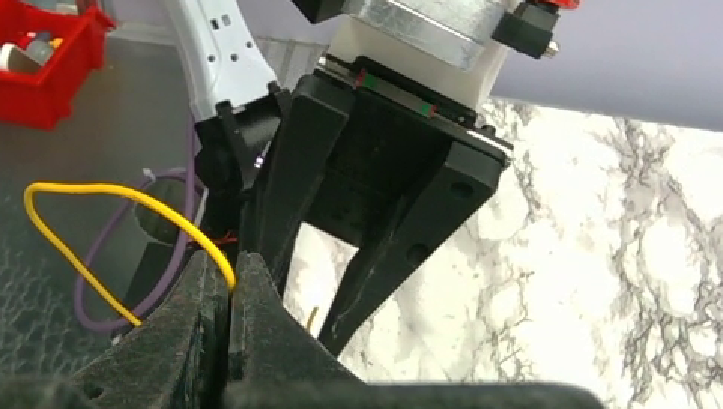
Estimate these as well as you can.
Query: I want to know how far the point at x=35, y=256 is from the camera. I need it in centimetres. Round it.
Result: 56 centimetres.
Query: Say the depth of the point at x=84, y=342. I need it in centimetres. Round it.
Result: 51 centimetres.
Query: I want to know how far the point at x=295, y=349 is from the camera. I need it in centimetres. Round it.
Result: 9 centimetres.
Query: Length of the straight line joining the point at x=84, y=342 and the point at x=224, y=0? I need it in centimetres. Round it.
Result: 30 centimetres.
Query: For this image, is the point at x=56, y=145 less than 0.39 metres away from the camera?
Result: No.
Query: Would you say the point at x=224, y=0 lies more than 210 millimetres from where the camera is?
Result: Yes.
